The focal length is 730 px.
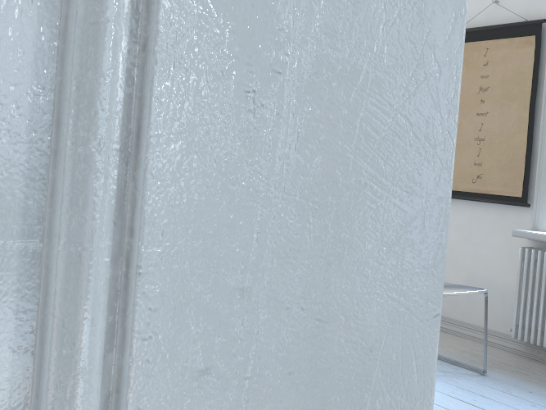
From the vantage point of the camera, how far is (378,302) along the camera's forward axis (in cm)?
24

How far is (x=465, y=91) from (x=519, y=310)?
146cm

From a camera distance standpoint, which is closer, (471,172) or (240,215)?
(240,215)

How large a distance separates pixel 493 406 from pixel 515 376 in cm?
60

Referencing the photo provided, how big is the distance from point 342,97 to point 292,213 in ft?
0.13

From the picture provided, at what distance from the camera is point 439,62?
25 cm

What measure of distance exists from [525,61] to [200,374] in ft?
14.9

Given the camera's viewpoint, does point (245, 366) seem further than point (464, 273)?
No

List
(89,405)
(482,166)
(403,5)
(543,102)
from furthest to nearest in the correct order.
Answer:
(482,166) > (543,102) > (403,5) > (89,405)

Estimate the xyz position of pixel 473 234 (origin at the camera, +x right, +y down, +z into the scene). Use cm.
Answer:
(131, 20, 470)

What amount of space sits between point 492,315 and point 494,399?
122 cm

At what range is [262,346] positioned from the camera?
0.22 metres

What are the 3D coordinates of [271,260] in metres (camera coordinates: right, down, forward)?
(0.00, 0.02, 0.22)

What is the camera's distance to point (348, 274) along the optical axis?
0.23 meters

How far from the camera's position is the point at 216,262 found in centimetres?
21

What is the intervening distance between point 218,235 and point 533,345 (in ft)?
14.6

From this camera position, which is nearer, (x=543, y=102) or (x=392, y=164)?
(x=392, y=164)

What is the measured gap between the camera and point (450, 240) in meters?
4.85

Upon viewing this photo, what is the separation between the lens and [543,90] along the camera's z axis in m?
4.25

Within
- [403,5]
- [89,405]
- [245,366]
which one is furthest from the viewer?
[403,5]

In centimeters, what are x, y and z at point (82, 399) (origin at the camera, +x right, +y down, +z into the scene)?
(-5, 5, 19)

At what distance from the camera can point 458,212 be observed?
4804 millimetres

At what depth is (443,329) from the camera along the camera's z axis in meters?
4.82
